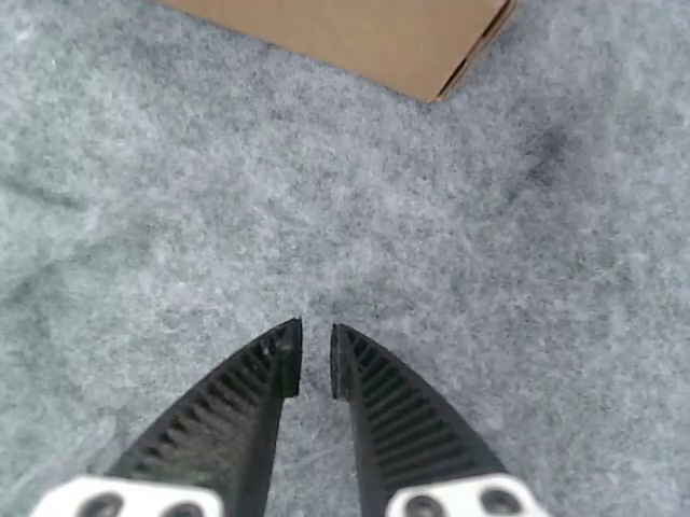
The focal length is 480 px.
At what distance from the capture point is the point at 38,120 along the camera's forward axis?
13.6 centimetres

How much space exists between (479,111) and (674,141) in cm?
6.6

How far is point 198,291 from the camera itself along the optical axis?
13.9 cm

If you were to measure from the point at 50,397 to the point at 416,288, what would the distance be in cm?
10.5

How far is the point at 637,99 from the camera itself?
159mm

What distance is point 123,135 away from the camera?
0.139 m

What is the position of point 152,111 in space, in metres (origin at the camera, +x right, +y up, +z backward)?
(-0.058, 0.043, -0.141)

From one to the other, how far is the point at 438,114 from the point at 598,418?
10.6 cm

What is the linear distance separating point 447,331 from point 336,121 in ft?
0.237

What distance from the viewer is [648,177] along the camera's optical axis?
15.8cm

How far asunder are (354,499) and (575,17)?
0.543ft

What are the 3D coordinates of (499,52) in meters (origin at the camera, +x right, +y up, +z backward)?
(0.046, 0.066, -0.155)

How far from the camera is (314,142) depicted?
14.7cm

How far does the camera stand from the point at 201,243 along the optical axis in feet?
0.456

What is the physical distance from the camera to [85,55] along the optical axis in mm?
141

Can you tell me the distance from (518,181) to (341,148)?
0.056m

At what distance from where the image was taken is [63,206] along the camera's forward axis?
0.135 m

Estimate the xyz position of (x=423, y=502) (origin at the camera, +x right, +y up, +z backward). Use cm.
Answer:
(1.0, -3.7, -7.4)
